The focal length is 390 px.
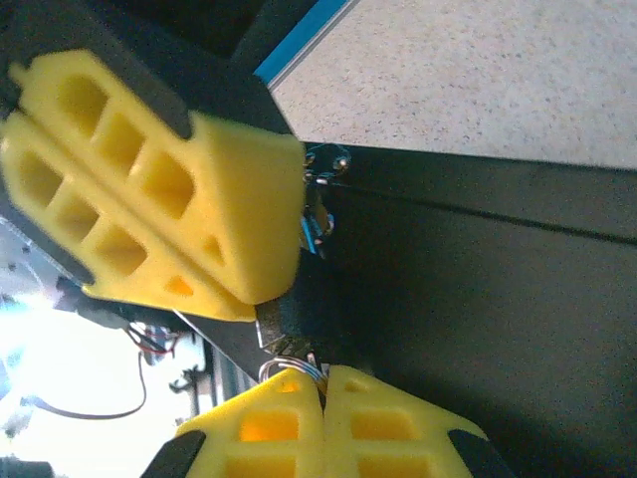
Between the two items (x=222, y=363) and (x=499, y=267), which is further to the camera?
(x=222, y=363)

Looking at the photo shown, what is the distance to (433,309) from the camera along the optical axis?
0.101 metres

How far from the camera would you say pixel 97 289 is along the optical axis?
9.1 centimetres

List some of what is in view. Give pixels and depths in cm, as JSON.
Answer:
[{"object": "padlock", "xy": [283, 316], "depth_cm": 8.8}]

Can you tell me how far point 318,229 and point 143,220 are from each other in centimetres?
6.0

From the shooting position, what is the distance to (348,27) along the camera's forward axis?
0.466 meters

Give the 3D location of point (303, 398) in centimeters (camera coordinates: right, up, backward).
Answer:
(-0.3, -3.0, -7.4)

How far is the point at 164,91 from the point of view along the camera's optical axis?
62 mm

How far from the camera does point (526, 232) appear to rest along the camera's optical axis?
0.292 feet

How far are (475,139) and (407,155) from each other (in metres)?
0.223

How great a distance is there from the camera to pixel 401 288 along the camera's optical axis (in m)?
0.108

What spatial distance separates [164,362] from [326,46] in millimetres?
440

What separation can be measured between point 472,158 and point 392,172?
0.023 metres

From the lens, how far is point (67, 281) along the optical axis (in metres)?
0.351

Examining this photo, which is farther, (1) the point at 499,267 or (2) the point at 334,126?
(2) the point at 334,126

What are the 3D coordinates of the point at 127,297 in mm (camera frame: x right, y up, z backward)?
(-44, -12, -89)

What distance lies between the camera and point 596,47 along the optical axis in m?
0.268
